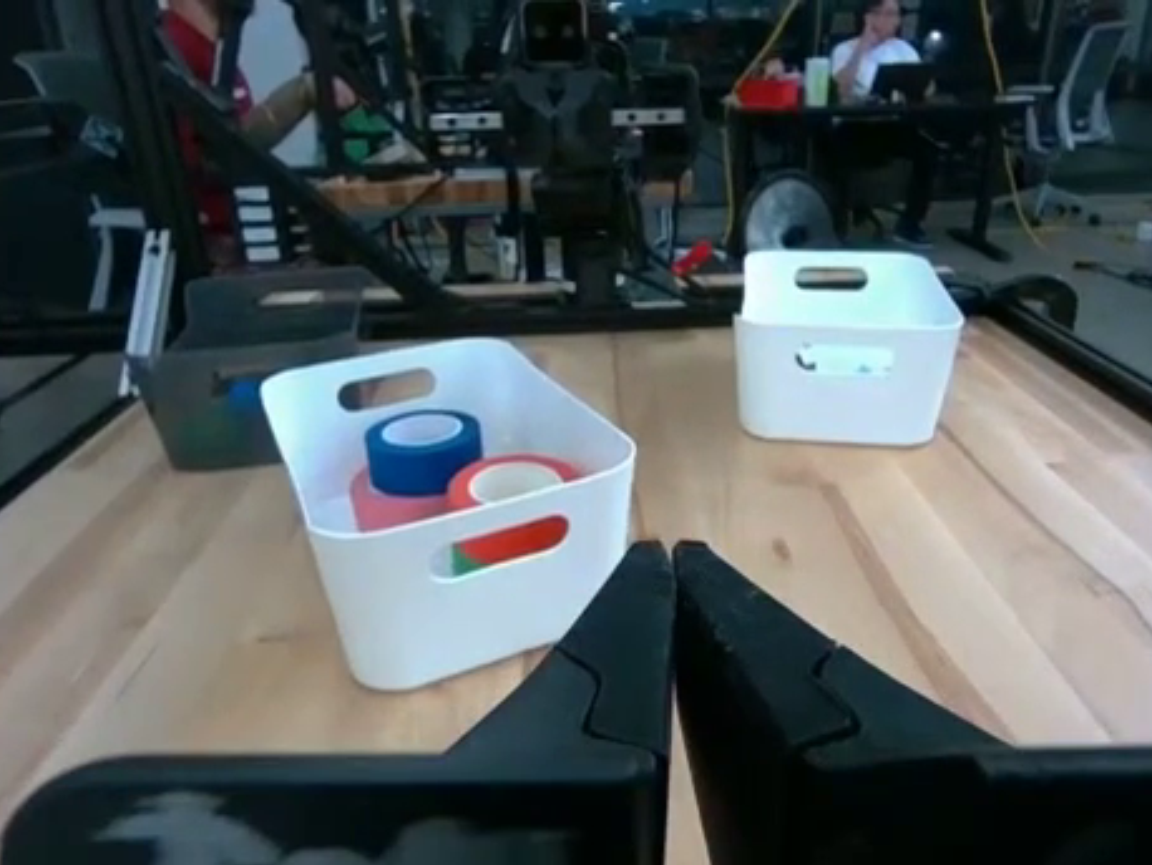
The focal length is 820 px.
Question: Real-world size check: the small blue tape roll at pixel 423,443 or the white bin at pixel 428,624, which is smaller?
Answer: small blue tape roll

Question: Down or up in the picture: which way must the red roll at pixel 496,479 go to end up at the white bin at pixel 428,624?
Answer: down

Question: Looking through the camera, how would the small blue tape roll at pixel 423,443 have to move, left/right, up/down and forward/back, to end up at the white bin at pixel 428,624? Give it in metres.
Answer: right 0.023, down 0.071 and back 0.093

